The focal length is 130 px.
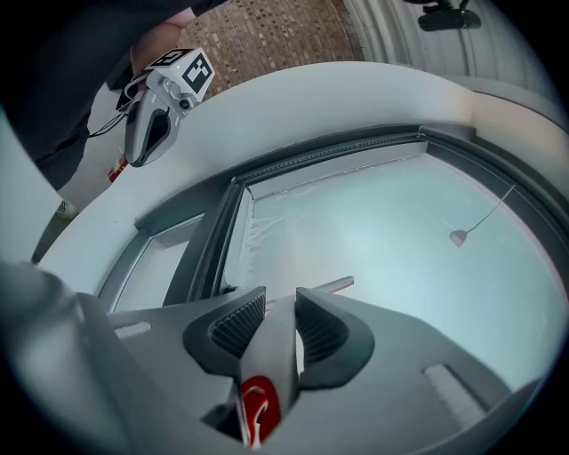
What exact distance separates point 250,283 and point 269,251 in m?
0.075

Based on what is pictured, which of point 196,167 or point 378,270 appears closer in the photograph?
point 378,270

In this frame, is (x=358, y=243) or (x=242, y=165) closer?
(x=358, y=243)

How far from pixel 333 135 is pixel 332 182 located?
0.175 m

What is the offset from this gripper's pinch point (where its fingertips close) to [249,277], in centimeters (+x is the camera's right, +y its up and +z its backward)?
(-5.4, -4.8, -12.7)

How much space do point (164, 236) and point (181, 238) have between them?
11.9 centimetres

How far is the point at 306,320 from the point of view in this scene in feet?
0.271

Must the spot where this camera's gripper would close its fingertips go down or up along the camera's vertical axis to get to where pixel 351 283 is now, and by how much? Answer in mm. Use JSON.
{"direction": "down", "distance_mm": 20}

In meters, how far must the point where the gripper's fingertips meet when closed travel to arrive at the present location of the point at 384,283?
0.167

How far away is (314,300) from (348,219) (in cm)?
23.6

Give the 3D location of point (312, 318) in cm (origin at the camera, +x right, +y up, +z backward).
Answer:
(1.9, -6.2, -7.6)

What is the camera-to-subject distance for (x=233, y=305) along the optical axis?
0.067 m

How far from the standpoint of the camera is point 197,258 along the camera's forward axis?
210mm

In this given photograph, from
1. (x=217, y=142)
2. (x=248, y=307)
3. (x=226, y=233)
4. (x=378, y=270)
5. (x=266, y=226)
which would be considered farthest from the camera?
(x=217, y=142)

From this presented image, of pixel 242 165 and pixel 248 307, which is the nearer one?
pixel 248 307

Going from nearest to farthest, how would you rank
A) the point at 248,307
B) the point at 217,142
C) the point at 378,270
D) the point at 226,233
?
1. the point at 248,307
2. the point at 378,270
3. the point at 226,233
4. the point at 217,142

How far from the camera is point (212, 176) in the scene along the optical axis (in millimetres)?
470

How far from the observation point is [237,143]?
1.370ft

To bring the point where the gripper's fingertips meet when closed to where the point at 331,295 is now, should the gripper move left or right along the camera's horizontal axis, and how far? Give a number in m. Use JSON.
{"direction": "right", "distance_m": 0.040}

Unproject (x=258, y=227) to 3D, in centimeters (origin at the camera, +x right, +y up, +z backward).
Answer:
(-6.3, -1.0, -34.2)

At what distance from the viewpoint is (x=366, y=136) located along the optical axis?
1.263 feet

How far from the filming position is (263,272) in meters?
0.236

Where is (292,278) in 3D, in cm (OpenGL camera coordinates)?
(1.5, -9.2, -21.2)

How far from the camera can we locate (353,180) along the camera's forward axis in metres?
0.375

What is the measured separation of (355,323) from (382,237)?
224mm

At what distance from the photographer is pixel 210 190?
483 mm

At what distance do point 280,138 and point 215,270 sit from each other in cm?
44.7
